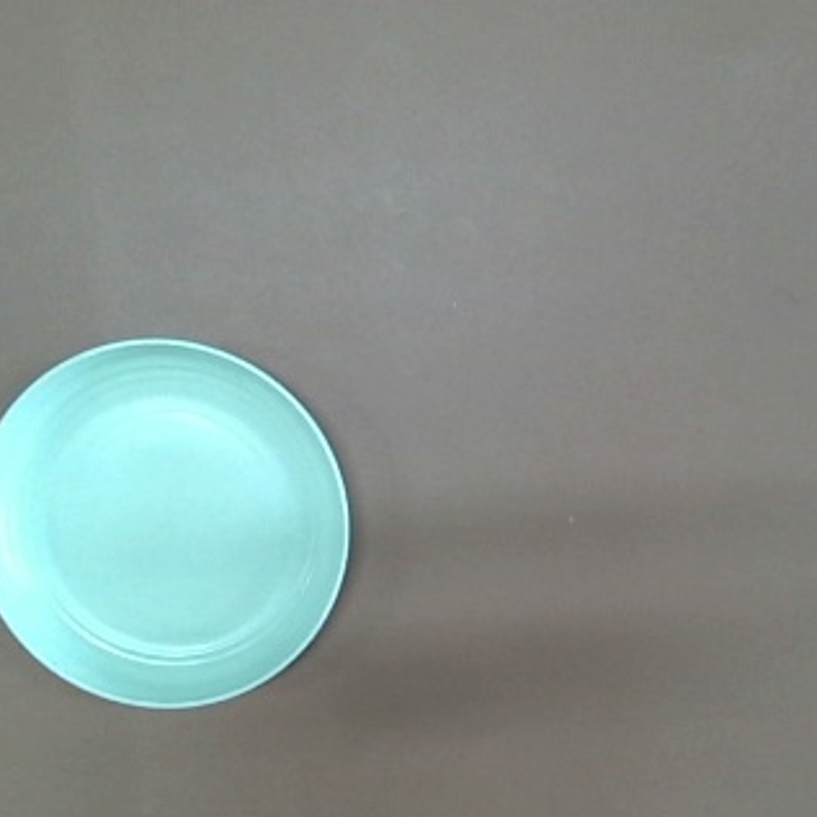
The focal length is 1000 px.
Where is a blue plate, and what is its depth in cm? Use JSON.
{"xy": [158, 496], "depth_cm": 54.6}
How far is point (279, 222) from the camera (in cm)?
53.0
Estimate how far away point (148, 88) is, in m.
0.519
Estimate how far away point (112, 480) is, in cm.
54.4
